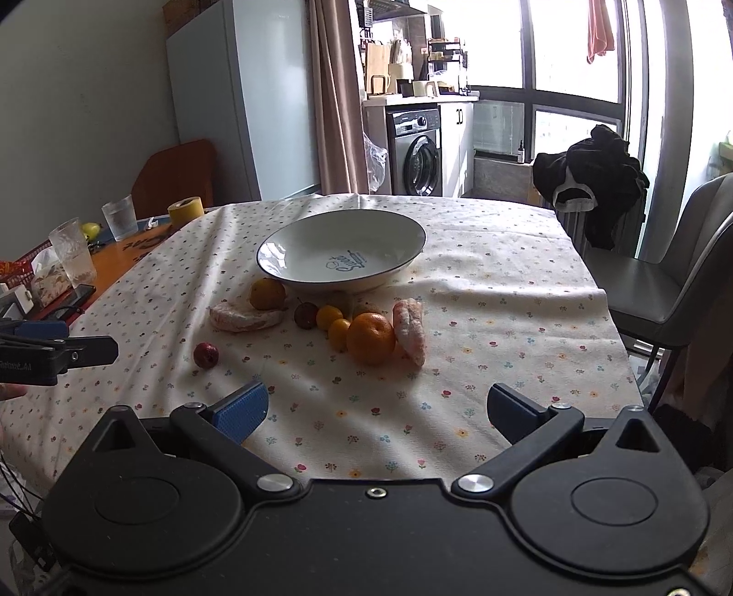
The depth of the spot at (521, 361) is 271mm.
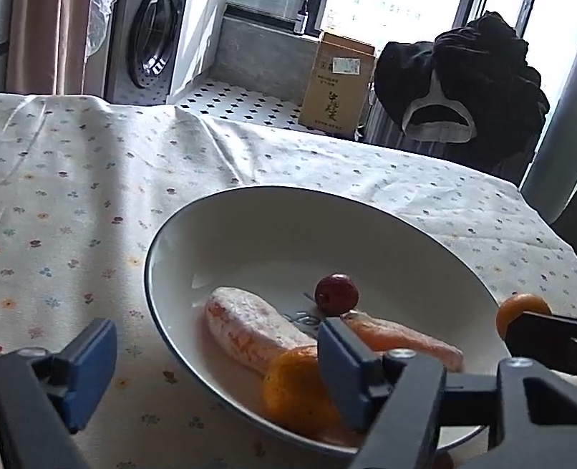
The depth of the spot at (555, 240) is 503mm.
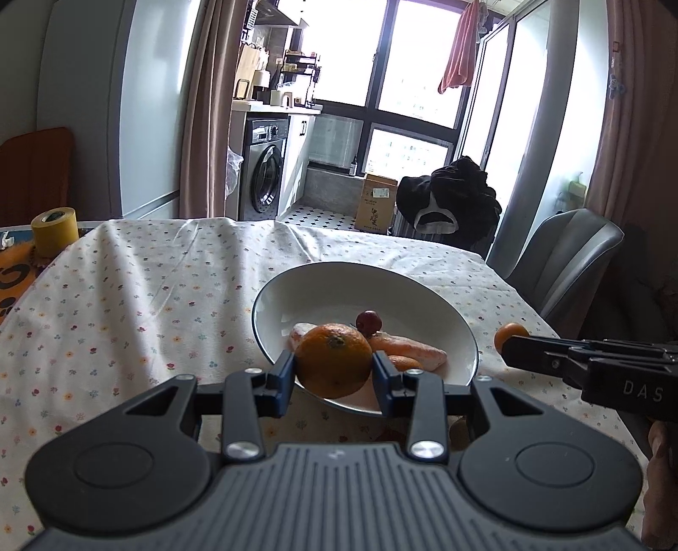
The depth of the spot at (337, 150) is 2742mm.
